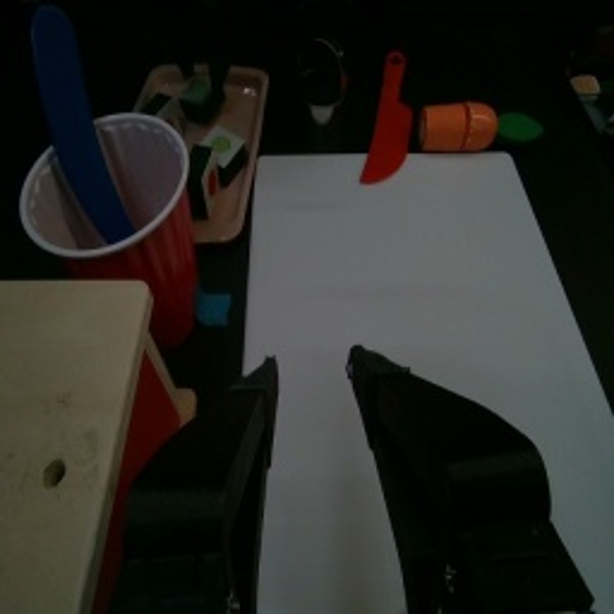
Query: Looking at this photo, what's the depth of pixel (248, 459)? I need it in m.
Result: That's 0.092 m.
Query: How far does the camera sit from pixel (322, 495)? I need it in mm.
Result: Pixel (322, 495) sits about 239 mm away.
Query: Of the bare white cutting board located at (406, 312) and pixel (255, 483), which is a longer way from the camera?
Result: It's the bare white cutting board located at (406, 312).
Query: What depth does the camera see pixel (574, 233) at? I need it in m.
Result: Looks like 0.333 m.
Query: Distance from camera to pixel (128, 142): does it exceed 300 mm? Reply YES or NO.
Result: NO
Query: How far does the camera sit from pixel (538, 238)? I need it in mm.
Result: About 330 mm.
